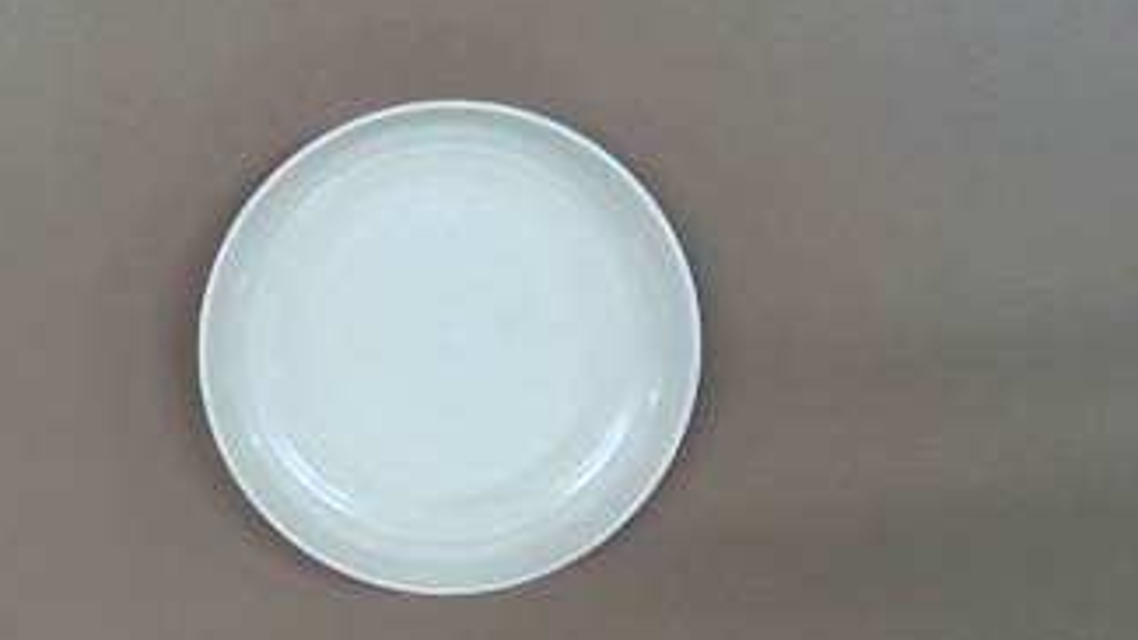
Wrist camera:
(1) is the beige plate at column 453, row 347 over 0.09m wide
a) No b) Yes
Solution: b
